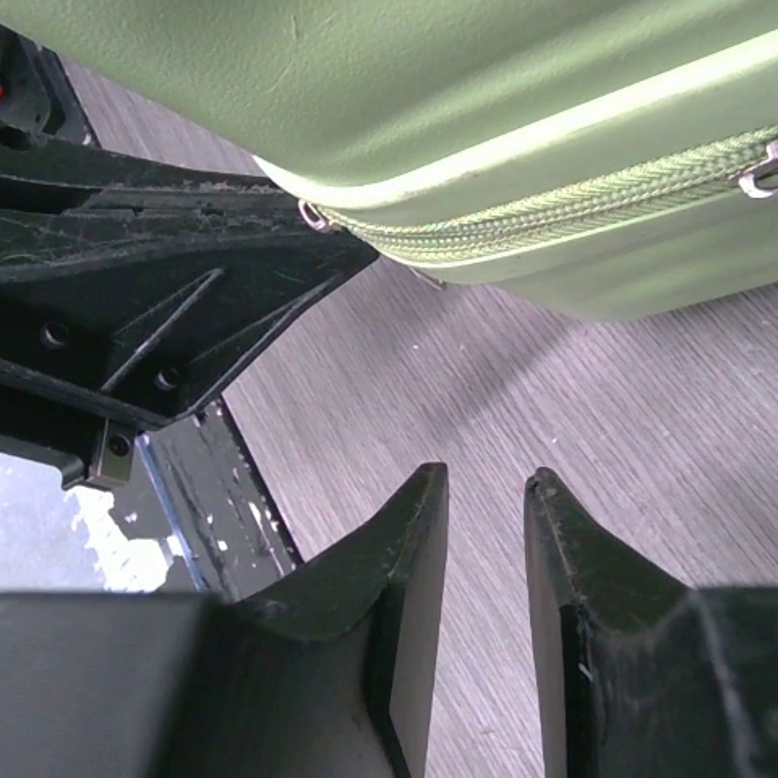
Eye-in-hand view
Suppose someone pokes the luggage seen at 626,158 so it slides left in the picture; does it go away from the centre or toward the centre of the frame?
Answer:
toward the centre
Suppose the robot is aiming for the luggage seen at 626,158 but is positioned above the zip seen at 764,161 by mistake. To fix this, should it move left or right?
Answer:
left
